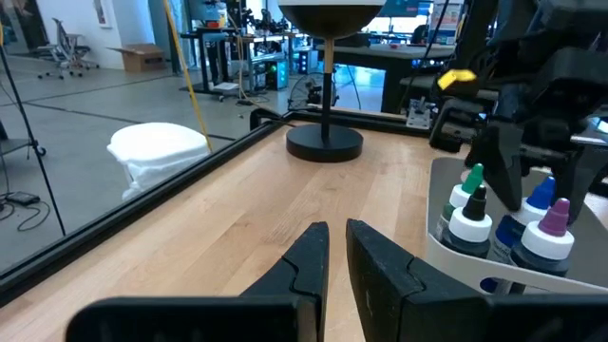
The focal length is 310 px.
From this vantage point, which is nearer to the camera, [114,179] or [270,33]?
[114,179]

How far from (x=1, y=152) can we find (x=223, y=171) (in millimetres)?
2783

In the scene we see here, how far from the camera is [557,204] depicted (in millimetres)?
211

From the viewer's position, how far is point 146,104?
394.3 cm

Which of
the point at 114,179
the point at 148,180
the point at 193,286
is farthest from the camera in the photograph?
the point at 114,179

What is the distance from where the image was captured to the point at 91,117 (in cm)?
344.0

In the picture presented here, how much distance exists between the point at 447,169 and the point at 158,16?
641.5 centimetres

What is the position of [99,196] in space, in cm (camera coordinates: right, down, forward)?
(-134.3, 14.3, 197.8)

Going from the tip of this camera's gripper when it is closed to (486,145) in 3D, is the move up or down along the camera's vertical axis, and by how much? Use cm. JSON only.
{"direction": "up", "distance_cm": 4.6}

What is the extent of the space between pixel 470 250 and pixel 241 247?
23.1 cm

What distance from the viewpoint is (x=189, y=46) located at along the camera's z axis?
16.324 ft

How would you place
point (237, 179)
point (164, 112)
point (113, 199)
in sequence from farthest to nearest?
point (164, 112) > point (113, 199) > point (237, 179)

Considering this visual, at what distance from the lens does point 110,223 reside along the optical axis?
0.362 m

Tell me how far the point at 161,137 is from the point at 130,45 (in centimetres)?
525.0

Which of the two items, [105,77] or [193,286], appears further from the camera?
[105,77]

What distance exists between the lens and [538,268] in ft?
0.708

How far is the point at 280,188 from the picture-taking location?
476mm

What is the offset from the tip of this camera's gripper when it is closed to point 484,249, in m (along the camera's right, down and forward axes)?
(0.124, 0.038, 0.122)

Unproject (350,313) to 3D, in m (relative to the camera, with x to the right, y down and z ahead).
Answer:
(0.039, 0.125, 0.273)

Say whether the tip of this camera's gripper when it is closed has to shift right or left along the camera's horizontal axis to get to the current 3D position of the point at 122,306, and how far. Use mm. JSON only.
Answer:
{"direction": "left", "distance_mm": 31}

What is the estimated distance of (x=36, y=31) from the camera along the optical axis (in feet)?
16.810

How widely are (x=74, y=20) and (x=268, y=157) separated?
6.573 metres

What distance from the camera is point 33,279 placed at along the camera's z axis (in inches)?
11.41

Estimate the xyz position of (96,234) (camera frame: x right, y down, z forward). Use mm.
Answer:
(-238, 68, 346)

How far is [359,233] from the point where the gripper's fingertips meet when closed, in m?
0.018

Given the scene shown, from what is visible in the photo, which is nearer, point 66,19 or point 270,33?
point 270,33

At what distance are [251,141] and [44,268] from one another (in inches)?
15.59
